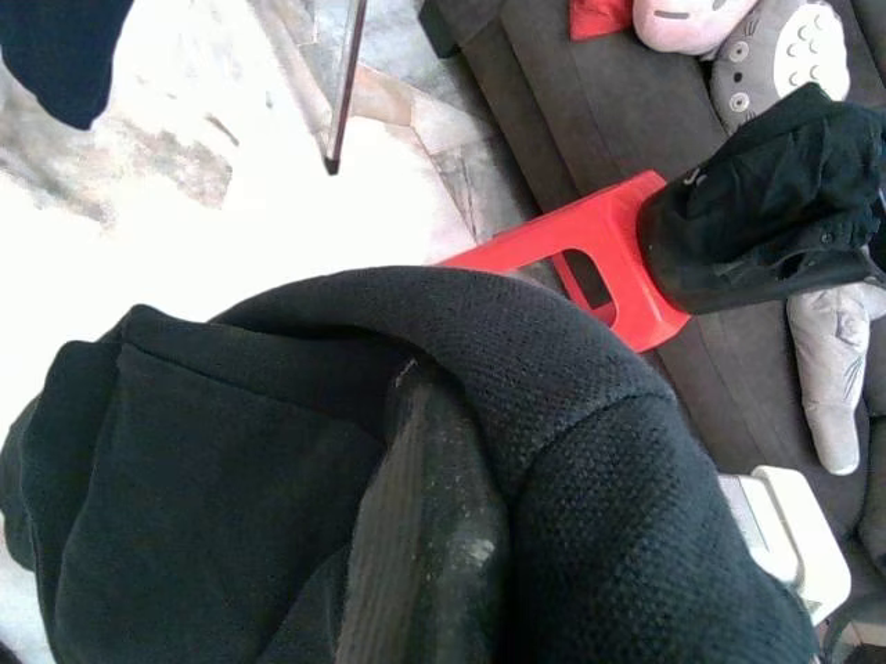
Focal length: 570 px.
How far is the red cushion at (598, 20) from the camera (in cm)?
101.7
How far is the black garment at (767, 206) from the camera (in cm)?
77.3
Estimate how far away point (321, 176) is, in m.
1.03
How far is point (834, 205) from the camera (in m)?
0.68
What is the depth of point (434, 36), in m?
1.28
